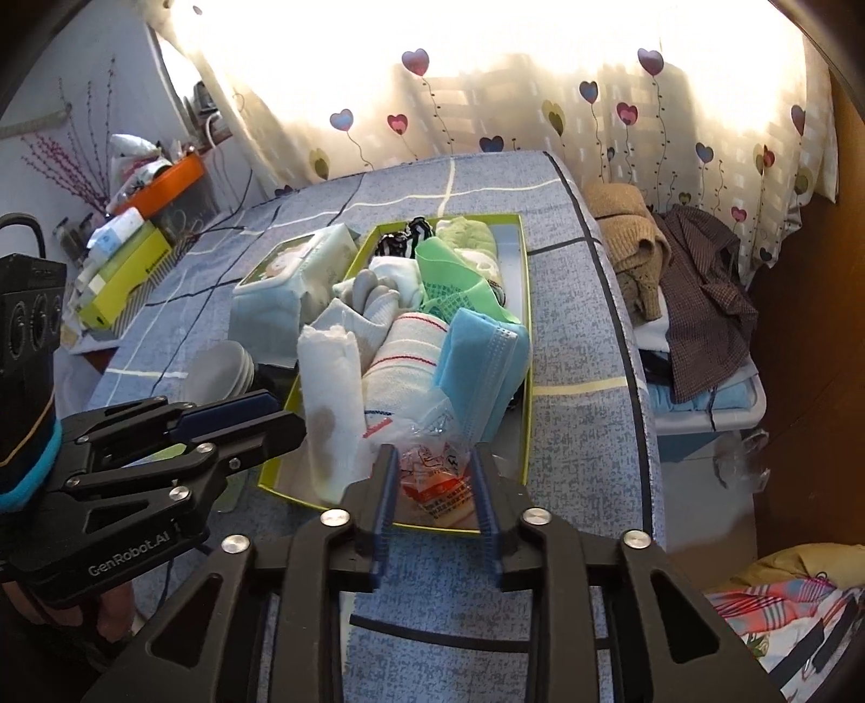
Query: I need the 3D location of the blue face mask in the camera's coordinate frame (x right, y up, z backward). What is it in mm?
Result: (23, 7, -154)
